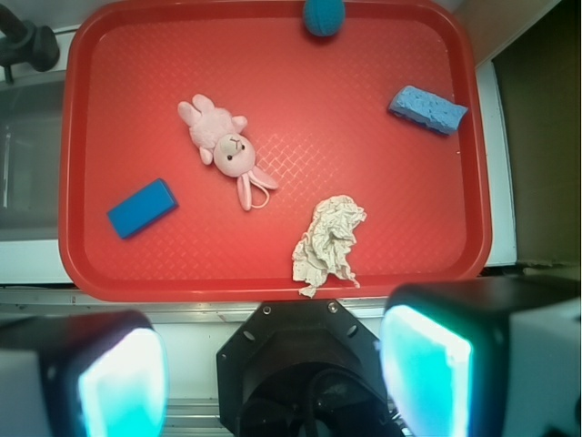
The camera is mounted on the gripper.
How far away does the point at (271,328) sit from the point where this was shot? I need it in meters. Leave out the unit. 0.254
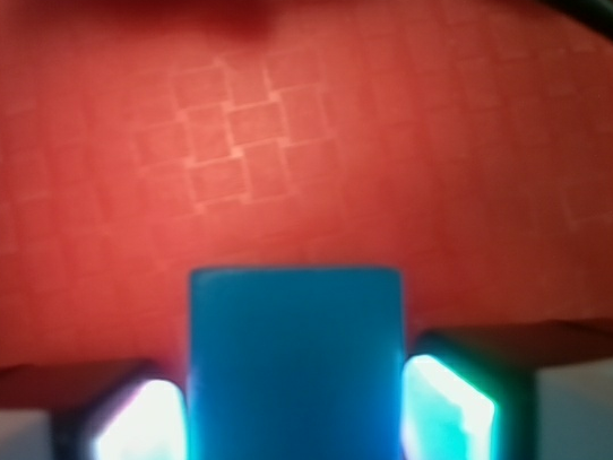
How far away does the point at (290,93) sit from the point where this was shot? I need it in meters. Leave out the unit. 0.078
